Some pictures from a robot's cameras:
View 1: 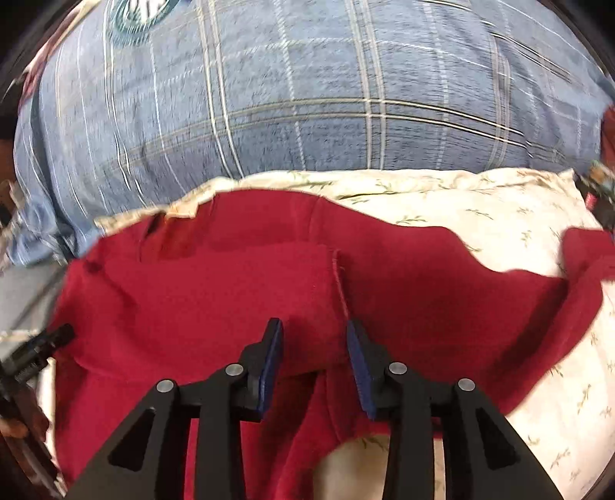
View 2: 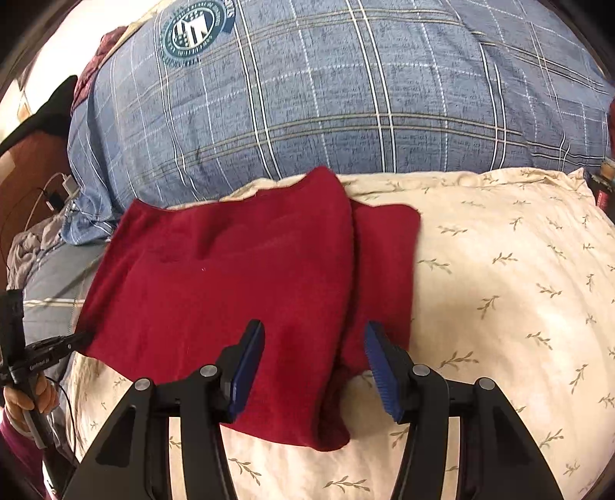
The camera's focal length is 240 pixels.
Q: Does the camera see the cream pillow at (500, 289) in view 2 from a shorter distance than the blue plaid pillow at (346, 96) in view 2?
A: yes
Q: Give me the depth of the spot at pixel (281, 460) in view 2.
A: 10.7 centimeters
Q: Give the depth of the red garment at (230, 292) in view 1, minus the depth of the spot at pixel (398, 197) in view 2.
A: -8.8 centimeters
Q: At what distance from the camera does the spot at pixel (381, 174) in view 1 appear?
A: 22.7 centimeters
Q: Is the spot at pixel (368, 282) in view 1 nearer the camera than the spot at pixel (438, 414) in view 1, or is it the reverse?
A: the spot at pixel (438, 414) in view 1
